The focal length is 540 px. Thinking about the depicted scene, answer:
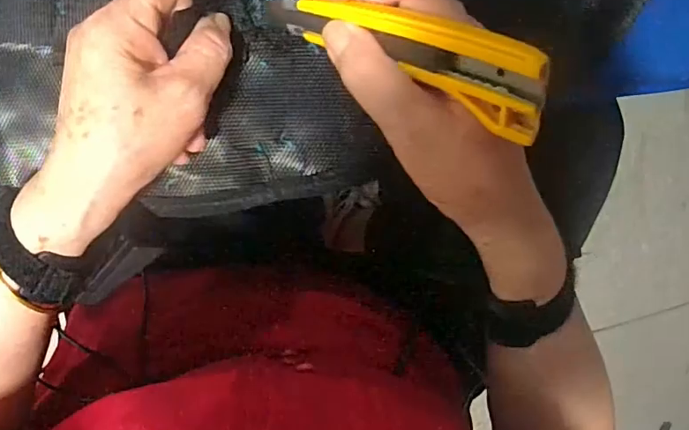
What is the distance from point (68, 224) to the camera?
23.0 cm

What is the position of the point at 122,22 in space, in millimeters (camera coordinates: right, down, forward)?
(-95, -88, 216)

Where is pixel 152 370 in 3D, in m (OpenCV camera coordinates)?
(-0.123, 0.105, 0.334)

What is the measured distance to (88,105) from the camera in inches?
8.54

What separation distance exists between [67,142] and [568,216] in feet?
1.412

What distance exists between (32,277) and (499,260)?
0.787ft

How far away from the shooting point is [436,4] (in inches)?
9.35

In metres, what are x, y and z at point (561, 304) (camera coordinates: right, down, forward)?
(0.127, 0.049, 0.289)

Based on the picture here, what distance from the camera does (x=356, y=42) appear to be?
23.8 centimetres

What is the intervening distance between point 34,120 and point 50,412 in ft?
0.664

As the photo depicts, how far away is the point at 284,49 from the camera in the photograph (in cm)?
29.6

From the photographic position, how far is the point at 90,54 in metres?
0.214

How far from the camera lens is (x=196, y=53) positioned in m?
0.245

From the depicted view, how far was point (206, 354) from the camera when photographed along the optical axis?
348mm

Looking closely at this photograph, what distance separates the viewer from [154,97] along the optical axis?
0.225m
